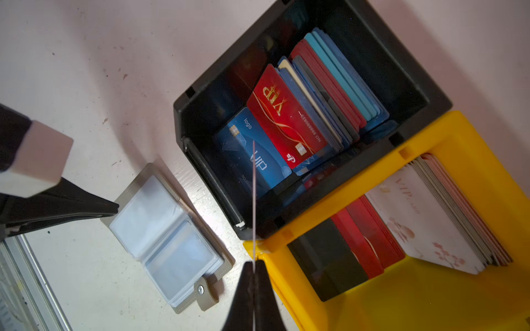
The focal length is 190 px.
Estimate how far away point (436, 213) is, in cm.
14.0
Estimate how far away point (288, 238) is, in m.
0.131
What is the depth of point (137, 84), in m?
0.241
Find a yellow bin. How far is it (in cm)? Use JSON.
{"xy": [422, 295], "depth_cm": 14.9}
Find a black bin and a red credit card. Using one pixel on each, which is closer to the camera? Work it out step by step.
Black bin: at (415, 100), depth: about 11.9 cm
Red credit card: at (288, 125), depth: about 17.9 cm
Comparison: 11.9 < 17.9
Closer to the camera: black bin
